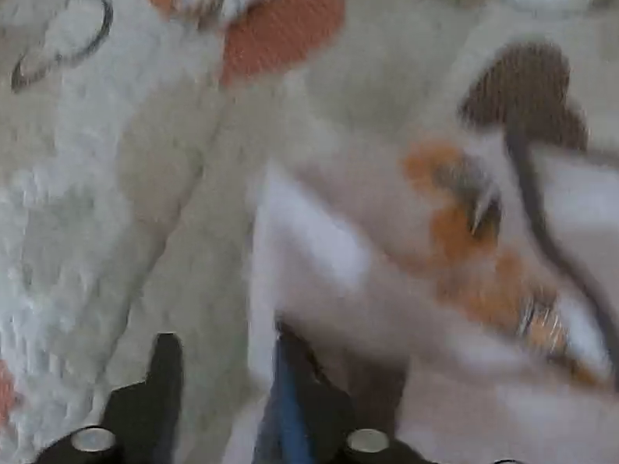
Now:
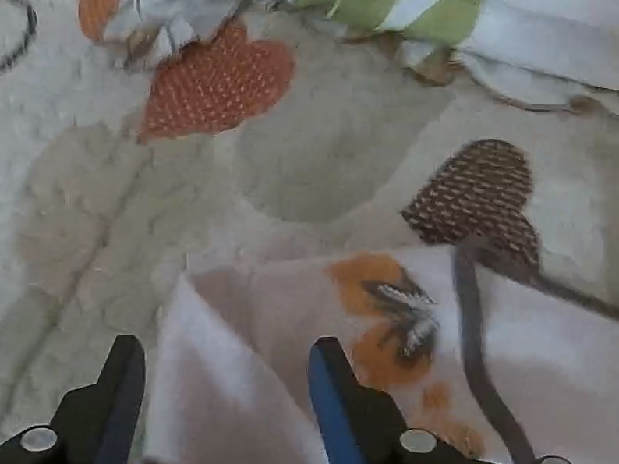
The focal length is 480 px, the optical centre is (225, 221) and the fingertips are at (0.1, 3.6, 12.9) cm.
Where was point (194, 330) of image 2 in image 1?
[289, 214]
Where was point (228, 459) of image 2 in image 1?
[324, 317]
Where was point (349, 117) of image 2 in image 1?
[400, 39]
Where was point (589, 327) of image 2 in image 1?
out of view
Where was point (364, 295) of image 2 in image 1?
[432, 181]
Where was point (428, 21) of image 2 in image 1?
out of view
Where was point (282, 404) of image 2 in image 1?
[372, 270]
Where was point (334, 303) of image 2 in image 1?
[408, 189]
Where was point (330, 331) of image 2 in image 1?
[406, 213]
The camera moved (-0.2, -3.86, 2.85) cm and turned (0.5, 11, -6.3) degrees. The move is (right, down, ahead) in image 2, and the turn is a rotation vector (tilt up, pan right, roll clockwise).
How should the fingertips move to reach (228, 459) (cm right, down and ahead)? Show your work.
Match in image 1: (324, 317)
Lens distortion: too large to triangulate
Depth by eye ≈ 13.9 cm
Right of the camera ≈ 0.1 cm
Down from the camera ≈ 7.6 cm
Offset = (right, down, depth) - fingertips = (0.1, 7.6, 13.9) - (0.1, 3.6, 12.9) = (0.0, 4.0, 1.0) cm
Would the fingertips close on that exact spot? no
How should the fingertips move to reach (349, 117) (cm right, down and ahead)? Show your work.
Match in image 1: (400, 39)
Lens distortion: too large to triangulate
Depth by eye ≈ 23.2 cm
Right of the camera ≈ 6.3 cm
Down from the camera ≈ -5.2 cm
Offset = (right, down, depth) - fingertips = (6.3, -5.2, 23.2) - (0.1, 3.6, 12.9) = (6.2, -8.8, 10.3) cm
Would the fingertips close on that exact spot? no
